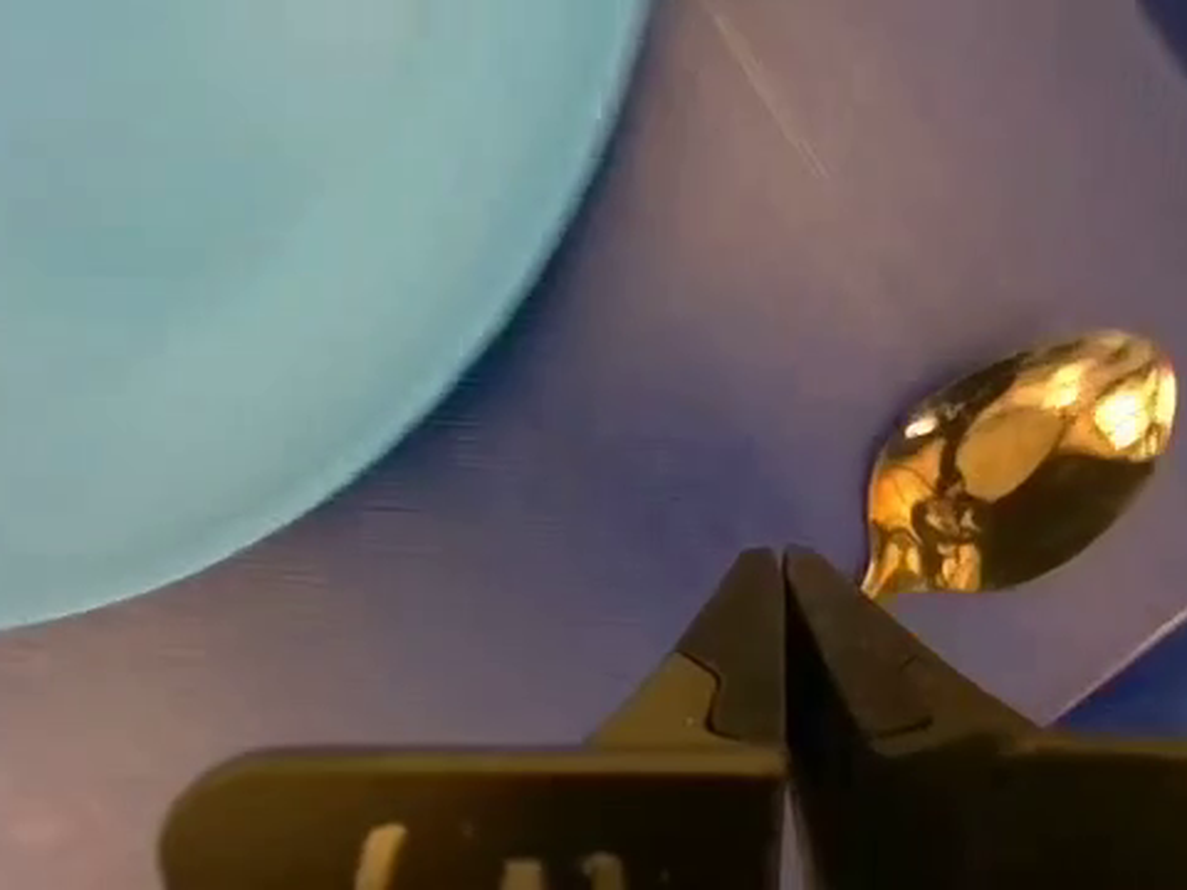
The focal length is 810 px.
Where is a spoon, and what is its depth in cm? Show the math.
Location: (1012, 468)
Edges: (871, 537), (1175, 394)
Size in the image = √((1175 − 871)² + (537 − 394)²) = 336 px
True size ≈ 5.3 cm
Distance = focal length × true size ÷ size in the image = 810 × 5.3 ÷ 336 = 12.8 cm
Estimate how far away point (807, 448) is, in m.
0.14
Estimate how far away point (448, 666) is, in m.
0.15
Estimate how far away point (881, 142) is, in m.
0.14
